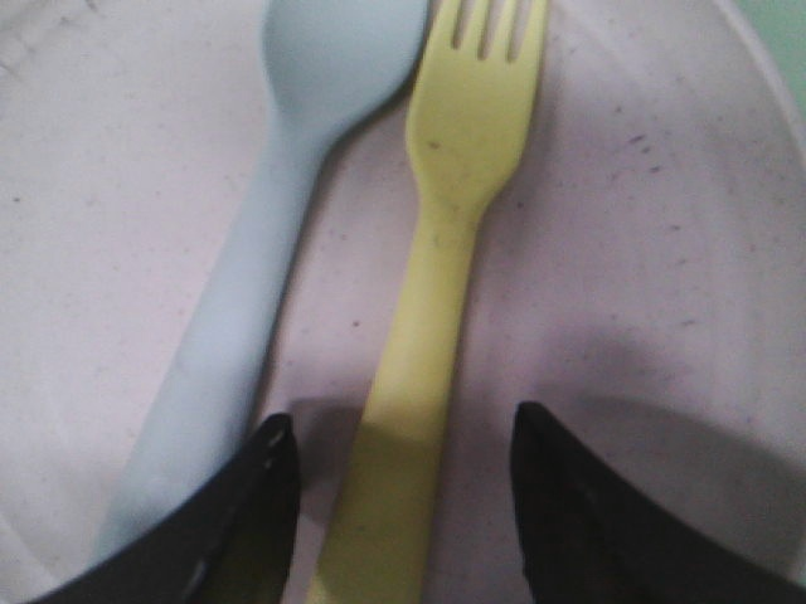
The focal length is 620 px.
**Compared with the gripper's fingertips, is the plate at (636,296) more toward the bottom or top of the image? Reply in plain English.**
The plate at (636,296) is closer to the top edge than the gripper's fingertips.

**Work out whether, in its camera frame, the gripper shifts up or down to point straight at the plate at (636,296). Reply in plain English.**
Go up to aim at the plate at (636,296).

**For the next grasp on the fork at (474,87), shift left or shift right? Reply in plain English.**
Right!

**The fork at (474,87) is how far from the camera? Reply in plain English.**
Around 0.128 meters.

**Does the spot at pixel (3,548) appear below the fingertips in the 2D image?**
Yes.

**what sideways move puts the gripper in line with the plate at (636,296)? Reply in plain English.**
0.049 meters right or so.

